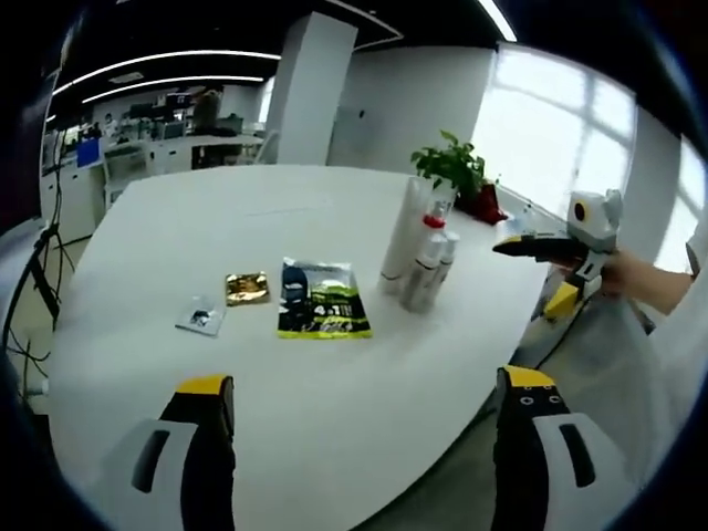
Relative to the camera, point x=407, y=242 sits at a depth of 33 cm.
The camera sees point x=433, y=330 at a depth of 33 cm.
Given point x=455, y=89 and point x=378, y=335, the farther one from the lens is point x=455, y=89.
The segment joining point x=378, y=335 and point x=407, y=242 has a length of 14 cm.
The z-distance from the camera to point x=362, y=87 is 297 cm.
Between point x=505, y=134 and point x=292, y=233, the one that comes first in depth is point x=292, y=233.
